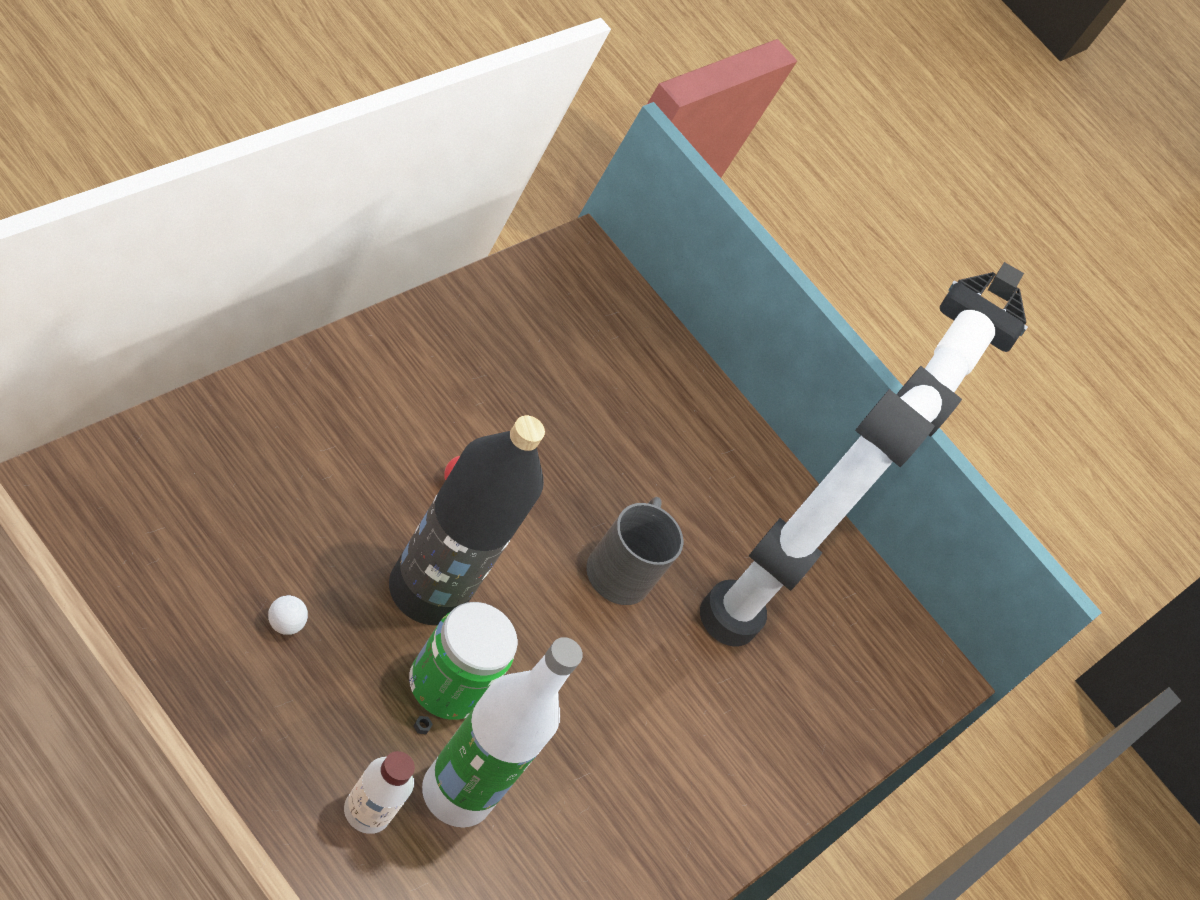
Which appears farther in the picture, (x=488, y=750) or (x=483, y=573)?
(x=483, y=573)

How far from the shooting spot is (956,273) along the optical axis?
13.934ft

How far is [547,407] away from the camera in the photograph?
2341 millimetres

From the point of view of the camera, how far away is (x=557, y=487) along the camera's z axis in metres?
2.279

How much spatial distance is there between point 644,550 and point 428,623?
0.934 feet

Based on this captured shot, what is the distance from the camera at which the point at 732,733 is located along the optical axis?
85.84 inches

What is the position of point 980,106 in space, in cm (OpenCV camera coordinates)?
(88.7, -80.1, 462.0)

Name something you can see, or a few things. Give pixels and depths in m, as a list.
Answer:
- bottle (469, 522): 1.958 m

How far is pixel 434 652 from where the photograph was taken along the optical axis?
1.990 m

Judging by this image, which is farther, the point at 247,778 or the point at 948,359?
the point at 948,359

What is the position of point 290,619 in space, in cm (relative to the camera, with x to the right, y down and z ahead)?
(-31.3, 17.1, 200.4)

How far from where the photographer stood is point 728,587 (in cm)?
224.8

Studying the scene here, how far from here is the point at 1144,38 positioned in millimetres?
5060

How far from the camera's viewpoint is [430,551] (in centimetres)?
201.9

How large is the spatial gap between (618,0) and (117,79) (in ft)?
3.914

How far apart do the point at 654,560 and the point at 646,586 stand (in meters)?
0.056

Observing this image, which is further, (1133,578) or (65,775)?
(1133,578)

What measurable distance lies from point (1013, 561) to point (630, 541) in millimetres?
439
